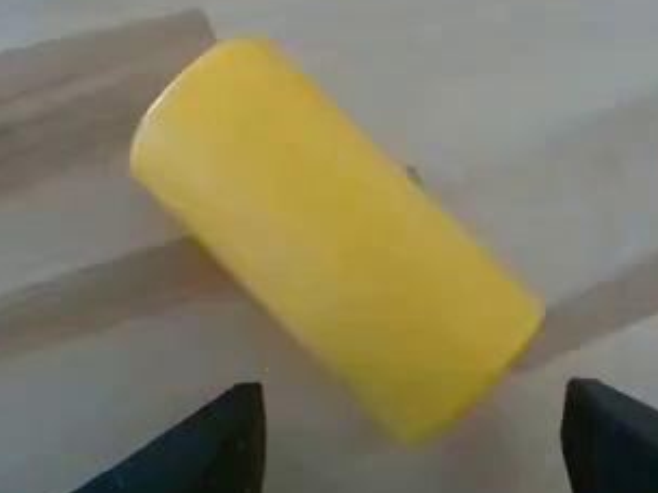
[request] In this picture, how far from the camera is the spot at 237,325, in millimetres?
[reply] 126mm.
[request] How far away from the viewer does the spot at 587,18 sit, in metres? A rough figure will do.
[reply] 0.17m.
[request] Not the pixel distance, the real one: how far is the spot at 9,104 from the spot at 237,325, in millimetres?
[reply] 60mm.
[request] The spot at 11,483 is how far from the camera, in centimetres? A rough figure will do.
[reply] 11cm.
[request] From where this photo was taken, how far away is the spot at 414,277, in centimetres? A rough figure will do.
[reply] 10cm.
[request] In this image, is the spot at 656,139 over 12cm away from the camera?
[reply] Yes.
